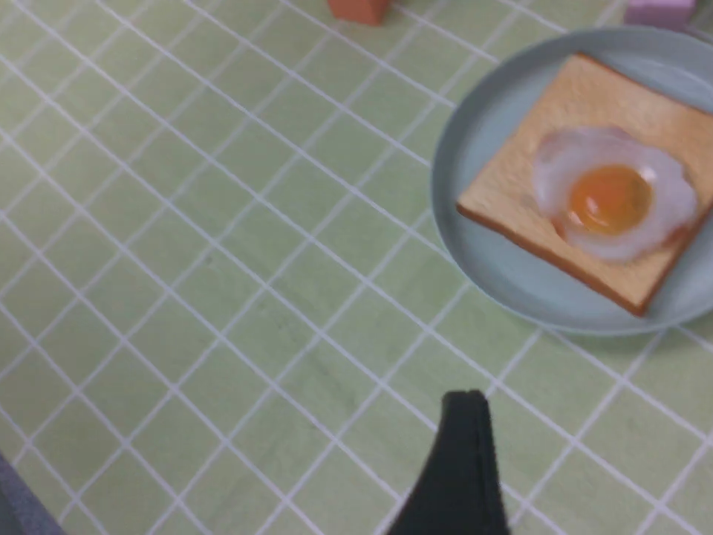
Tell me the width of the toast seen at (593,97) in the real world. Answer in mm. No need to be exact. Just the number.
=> 111
